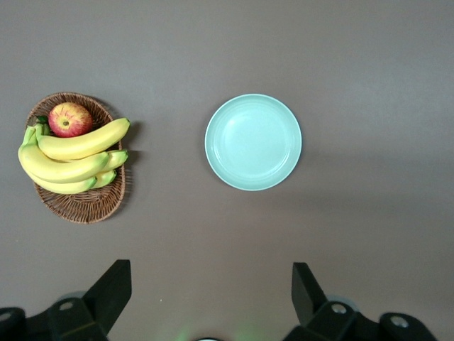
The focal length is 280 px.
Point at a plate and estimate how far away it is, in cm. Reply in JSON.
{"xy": [252, 136], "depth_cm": 58.7}
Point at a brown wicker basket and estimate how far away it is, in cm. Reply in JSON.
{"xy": [92, 206], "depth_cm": 62.0}
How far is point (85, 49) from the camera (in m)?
0.568
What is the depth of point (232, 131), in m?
0.585
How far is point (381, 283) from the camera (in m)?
0.649
